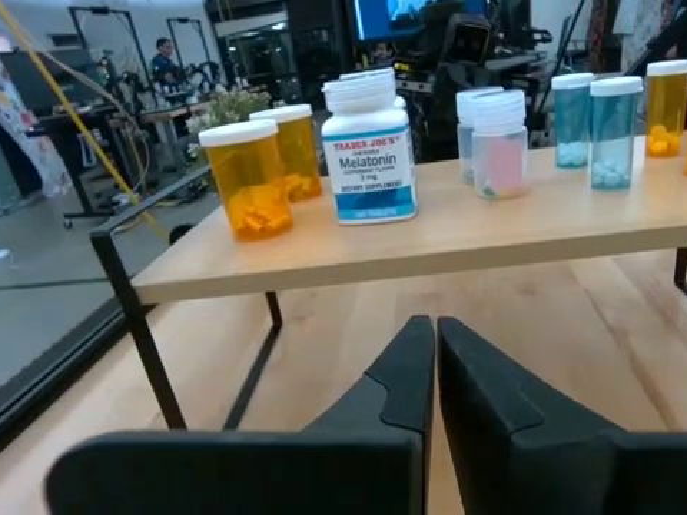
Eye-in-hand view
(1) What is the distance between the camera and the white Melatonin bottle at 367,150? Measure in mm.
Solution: 262 mm
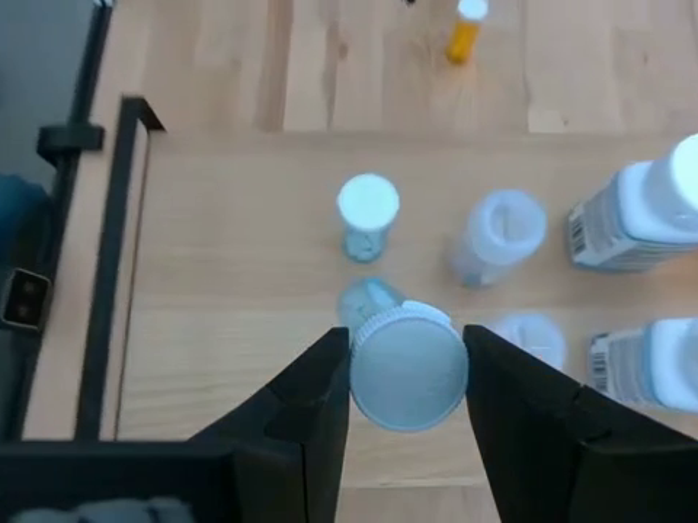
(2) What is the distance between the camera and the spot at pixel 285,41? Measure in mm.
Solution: 469 mm
